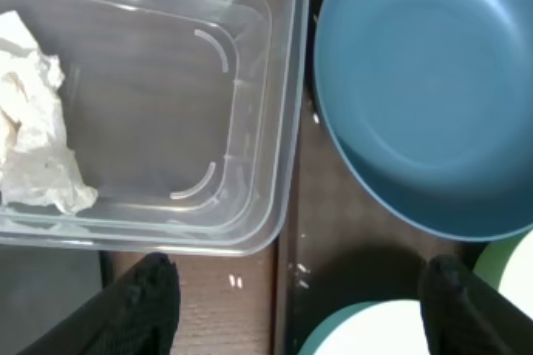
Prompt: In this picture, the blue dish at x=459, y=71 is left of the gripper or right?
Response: right

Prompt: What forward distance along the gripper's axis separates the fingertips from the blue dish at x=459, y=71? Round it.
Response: around 10 inches

